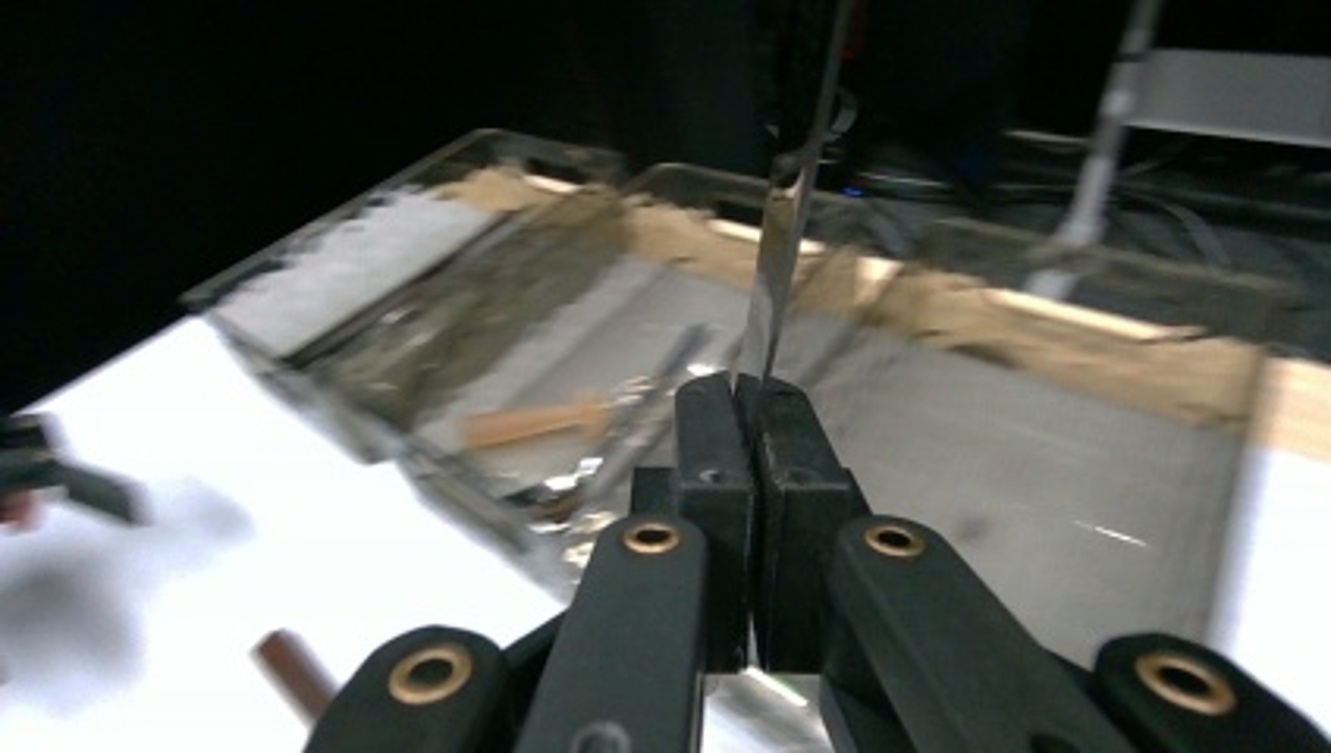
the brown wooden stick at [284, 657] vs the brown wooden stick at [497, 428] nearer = the brown wooden stick at [284, 657]
